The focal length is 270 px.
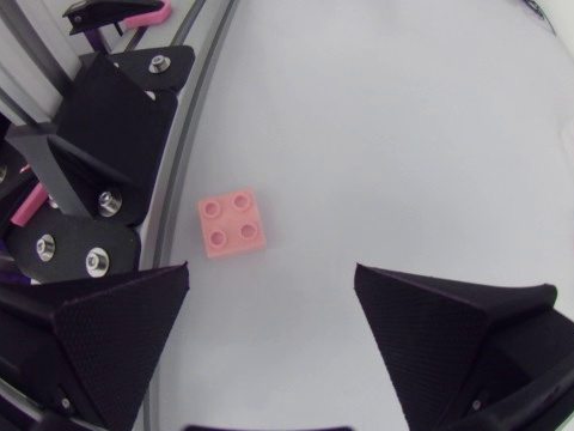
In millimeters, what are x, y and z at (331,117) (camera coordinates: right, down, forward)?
(32, -69, 183)

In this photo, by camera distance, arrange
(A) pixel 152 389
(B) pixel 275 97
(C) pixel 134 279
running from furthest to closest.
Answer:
(B) pixel 275 97 → (A) pixel 152 389 → (C) pixel 134 279

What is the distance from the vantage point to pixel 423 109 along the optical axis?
0.632 feet

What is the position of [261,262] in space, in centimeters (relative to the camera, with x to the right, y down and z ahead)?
(-1.5, 2.7, 15.4)

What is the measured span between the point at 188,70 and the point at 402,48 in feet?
0.67

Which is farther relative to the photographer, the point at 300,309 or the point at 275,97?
the point at 275,97

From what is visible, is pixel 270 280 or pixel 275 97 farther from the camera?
pixel 275 97

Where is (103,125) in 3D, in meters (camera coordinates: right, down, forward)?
(-0.075, -0.036, 0.088)

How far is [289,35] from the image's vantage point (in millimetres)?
208

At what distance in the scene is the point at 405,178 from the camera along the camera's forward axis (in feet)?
0.57

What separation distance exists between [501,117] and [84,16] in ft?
1.34

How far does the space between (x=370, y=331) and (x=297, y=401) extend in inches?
2.37

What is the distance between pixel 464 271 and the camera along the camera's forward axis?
15.8 cm

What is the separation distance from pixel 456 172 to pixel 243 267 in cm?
16.8

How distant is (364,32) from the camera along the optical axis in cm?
21.6

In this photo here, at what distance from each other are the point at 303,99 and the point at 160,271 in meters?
0.16

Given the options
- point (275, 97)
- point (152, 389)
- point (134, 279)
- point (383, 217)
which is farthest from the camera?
point (275, 97)

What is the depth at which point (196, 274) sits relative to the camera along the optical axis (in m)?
0.15

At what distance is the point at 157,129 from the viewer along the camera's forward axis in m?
0.12

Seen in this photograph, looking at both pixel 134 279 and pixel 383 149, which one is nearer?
pixel 134 279

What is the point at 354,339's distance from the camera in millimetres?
145

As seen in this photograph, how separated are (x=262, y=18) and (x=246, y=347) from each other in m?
0.28

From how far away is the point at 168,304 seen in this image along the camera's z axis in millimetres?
84
